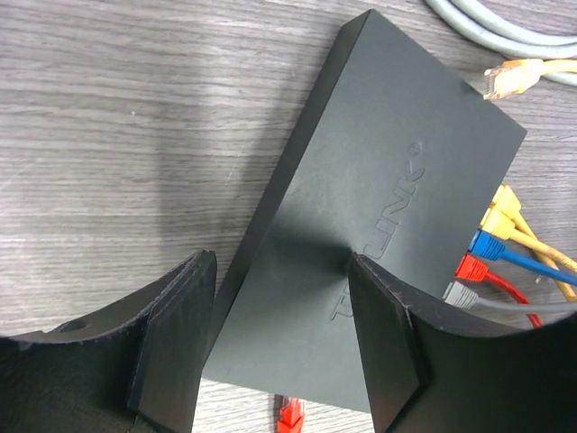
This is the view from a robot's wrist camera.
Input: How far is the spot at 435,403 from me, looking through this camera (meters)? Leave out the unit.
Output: 0.068
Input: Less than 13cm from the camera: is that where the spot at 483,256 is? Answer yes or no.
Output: no
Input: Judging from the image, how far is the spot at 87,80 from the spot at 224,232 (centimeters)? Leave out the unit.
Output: 7.7
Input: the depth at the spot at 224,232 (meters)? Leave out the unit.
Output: 0.156
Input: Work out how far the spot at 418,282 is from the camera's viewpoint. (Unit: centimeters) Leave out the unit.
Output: 16.6
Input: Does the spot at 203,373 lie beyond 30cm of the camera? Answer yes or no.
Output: no
